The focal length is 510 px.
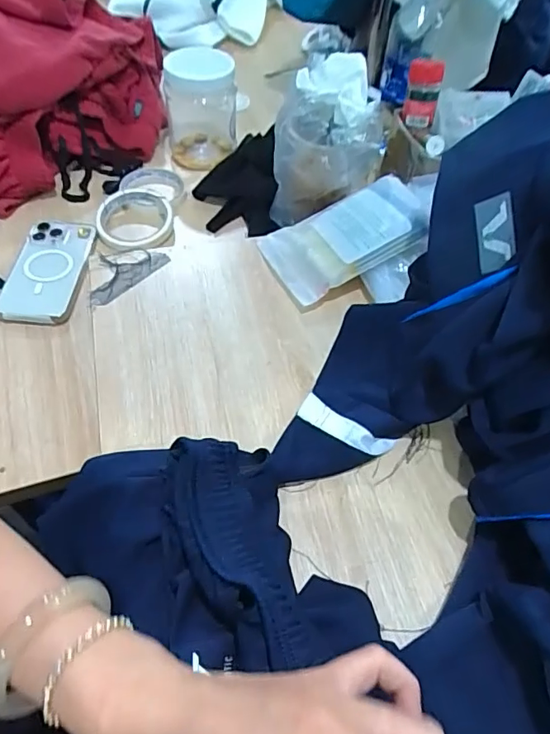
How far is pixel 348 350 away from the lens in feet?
1.54

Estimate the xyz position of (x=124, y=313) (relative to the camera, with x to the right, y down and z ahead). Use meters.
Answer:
(-0.153, -0.052, 0.524)

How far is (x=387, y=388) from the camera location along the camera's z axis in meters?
0.44

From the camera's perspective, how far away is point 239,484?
358mm

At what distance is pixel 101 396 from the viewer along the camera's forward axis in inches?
18.66

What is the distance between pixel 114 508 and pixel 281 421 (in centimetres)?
16.0

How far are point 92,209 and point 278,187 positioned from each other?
257 millimetres

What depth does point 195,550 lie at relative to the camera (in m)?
0.33

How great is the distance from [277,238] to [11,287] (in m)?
0.30

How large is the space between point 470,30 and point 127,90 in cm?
47.5

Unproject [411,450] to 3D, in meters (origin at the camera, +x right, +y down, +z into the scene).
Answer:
(0.120, 0.075, 0.448)

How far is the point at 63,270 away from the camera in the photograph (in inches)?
23.63

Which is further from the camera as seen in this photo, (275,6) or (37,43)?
(275,6)

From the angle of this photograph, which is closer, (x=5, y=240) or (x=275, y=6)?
(x=5, y=240)

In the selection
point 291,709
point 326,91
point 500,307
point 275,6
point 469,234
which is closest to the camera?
point 291,709

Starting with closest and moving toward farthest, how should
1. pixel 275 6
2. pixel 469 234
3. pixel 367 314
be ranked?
1. pixel 469 234
2. pixel 367 314
3. pixel 275 6

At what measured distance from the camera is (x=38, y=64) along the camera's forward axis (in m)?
0.63

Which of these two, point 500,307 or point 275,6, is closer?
point 500,307

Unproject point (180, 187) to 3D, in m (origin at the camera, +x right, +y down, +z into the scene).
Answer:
(-0.131, -0.246, 0.730)

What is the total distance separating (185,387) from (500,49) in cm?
69.3

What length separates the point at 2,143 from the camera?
0.65 meters

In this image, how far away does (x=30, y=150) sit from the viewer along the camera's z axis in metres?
0.67

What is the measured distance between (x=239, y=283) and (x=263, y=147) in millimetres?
245
